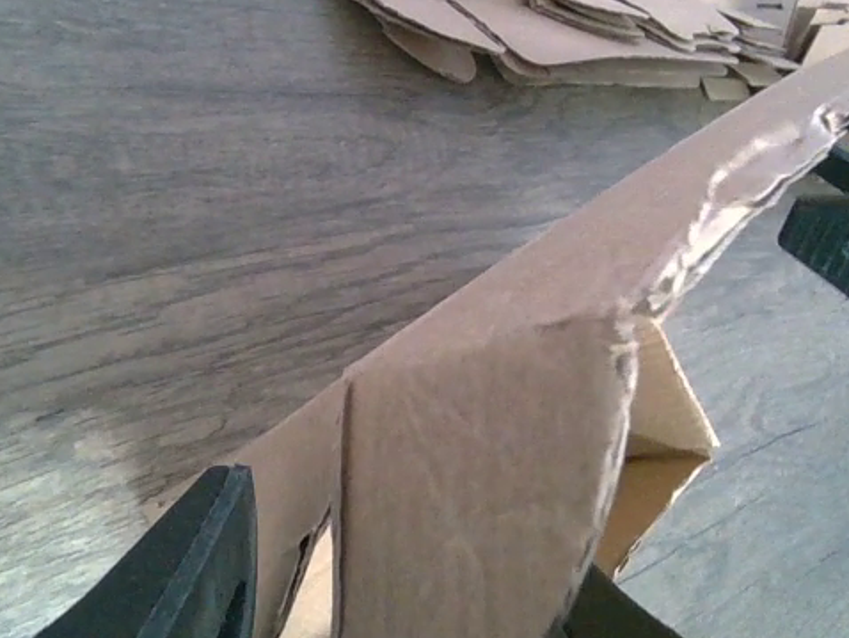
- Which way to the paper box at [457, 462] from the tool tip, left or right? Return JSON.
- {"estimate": "right"}
